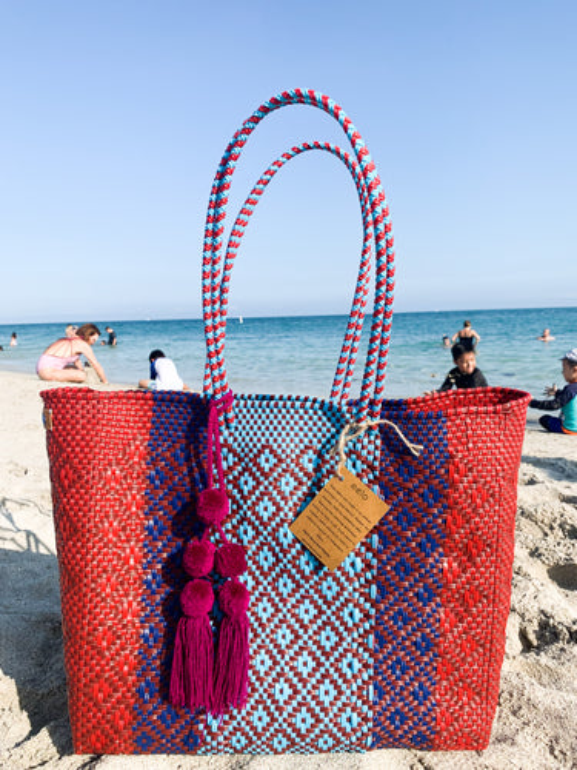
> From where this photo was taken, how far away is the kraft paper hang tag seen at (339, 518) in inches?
roughly 26.3 inches
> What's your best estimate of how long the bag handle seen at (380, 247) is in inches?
roughly 11.1 inches
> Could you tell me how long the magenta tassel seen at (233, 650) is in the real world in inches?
roughly 4.4 inches
